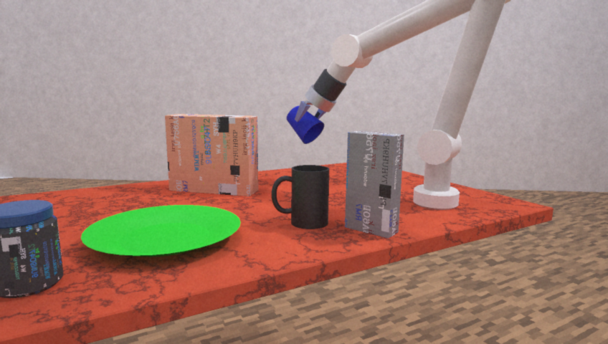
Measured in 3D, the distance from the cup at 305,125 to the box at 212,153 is 0.240 m.
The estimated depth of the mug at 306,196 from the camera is 0.712 m.
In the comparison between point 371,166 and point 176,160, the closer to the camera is point 371,166.
